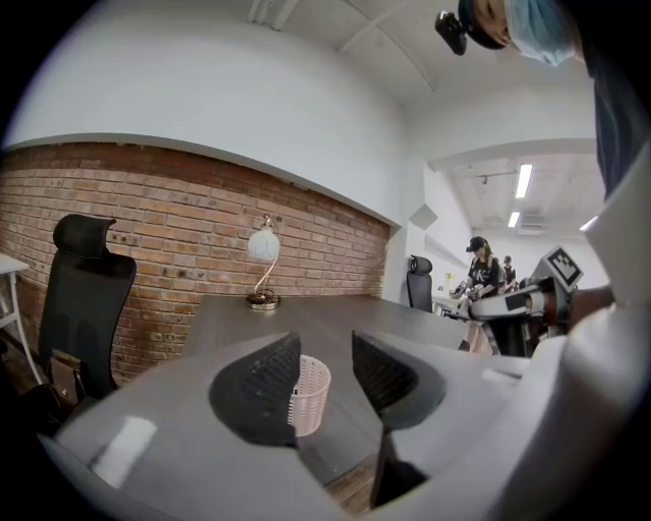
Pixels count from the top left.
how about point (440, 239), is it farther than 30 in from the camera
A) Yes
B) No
A) Yes
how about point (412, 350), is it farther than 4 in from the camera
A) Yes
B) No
B) No
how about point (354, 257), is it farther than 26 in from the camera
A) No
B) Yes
B) Yes
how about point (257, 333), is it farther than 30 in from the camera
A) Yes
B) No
B) No
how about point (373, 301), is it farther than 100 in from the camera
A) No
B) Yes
A) No
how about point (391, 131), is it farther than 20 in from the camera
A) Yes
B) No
A) Yes
